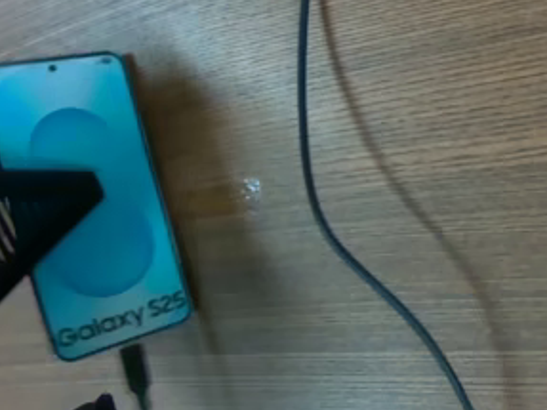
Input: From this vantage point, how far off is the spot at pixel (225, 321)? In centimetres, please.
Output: 33.6cm
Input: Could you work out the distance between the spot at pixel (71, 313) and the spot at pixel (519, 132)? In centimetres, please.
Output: 23.1cm
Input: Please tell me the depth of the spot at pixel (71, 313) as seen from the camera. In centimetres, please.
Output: 32.5cm
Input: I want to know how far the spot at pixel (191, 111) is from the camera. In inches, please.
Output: 12.8in
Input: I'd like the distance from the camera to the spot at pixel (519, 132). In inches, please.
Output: 9.7in
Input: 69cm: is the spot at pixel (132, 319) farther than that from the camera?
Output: nope
